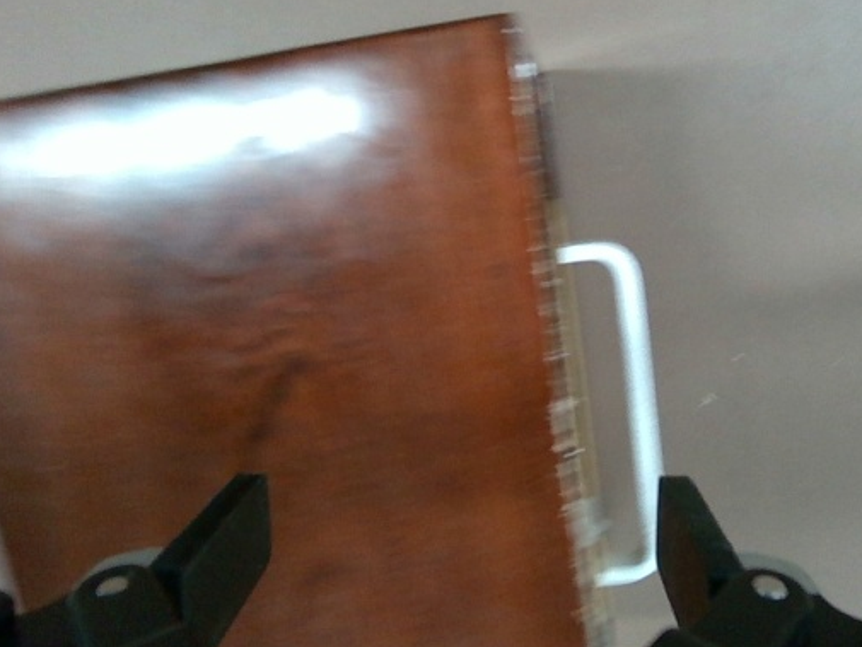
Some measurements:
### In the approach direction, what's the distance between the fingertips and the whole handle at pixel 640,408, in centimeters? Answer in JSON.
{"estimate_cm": 29.5}

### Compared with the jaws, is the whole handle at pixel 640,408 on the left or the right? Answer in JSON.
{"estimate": "right"}

